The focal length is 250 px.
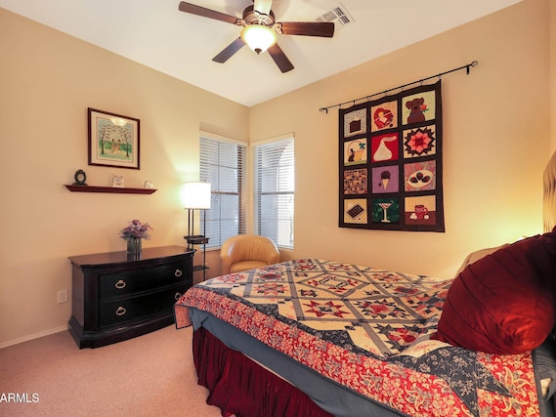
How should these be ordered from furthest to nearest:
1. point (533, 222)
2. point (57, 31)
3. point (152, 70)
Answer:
point (152, 70), point (57, 31), point (533, 222)

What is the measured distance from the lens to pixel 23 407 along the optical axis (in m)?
1.57

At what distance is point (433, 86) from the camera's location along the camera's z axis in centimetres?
240

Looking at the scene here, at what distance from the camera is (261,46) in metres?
2.00

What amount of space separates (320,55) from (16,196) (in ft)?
10.6

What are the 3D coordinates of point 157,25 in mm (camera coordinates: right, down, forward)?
(-1121, -1706, 2398)

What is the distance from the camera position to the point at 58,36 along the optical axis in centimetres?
248

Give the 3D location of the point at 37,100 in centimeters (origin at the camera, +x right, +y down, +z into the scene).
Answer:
(-221, -100, 238)

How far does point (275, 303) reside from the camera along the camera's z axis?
1.50 m

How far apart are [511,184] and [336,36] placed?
2.05 meters

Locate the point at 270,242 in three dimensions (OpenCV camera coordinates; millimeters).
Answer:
(-104, 469, 3482)

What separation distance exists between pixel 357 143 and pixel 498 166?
1.30 meters

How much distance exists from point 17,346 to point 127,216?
141 cm

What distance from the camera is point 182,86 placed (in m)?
3.39

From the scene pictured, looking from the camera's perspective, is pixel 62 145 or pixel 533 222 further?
pixel 62 145

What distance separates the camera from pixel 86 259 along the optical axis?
2408 millimetres

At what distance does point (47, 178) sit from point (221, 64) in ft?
7.05

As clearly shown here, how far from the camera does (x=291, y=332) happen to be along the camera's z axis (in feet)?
4.04

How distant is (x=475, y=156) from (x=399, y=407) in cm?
222

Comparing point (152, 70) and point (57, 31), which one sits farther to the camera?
point (152, 70)

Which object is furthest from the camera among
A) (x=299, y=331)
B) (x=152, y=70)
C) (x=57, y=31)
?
(x=152, y=70)

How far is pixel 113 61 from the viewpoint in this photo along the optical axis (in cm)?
281

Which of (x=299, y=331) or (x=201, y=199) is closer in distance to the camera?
(x=299, y=331)
